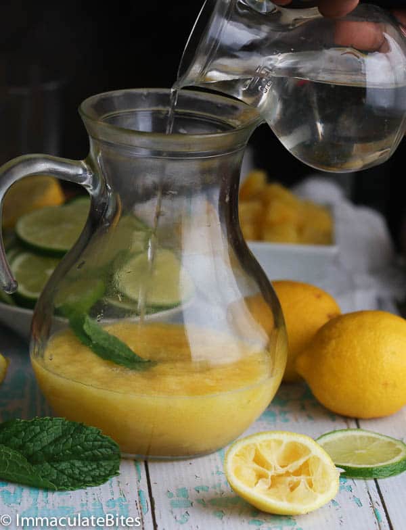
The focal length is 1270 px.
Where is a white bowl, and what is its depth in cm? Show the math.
Location: (296, 261)
Opposite edges: (254, 255), (334, 266)
Apparent size = sqrt((334 - 254)^2 + (266 - 255)^2) = 81 px
Actual size: about 6.3 cm
Depth = focal length * actual size / apparent size = 1270 * 6.3 / 81 = 98.8 cm
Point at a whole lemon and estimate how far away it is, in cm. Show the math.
Location: (302, 316)
Opposite edges: (294, 380), (307, 284)
Apparent size = sqrt((307 - 294)^2 + (380 - 284)^2) = 97 px
Actual size: about 6.1 cm
Depth = focal length * actual size / apparent size = 1270 * 6.1 / 97 = 79.9 cm
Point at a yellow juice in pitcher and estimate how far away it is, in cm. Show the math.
Location: (162, 390)
Opposite edges: (40, 384), (275, 390)
Apparent size = sqrt((275 - 40)^2 + (390 - 384)^2) = 235 px
Actual size: about 12.6 cm
Depth = focal length * actual size / apparent size = 1270 * 12.6 / 235 = 68.1 cm
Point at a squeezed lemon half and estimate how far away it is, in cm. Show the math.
Location: (281, 472)
Opposite edges: (225, 460), (337, 485)
Apparent size = sqrt((337 - 225)^2 + (485 - 460)^2) = 115 px
Actual size: about 6.0 cm
Depth = focal length * actual size / apparent size = 1270 * 6.0 / 115 = 66.3 cm
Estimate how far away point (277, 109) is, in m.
0.694
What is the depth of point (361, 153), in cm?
70.0
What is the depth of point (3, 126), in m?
1.215
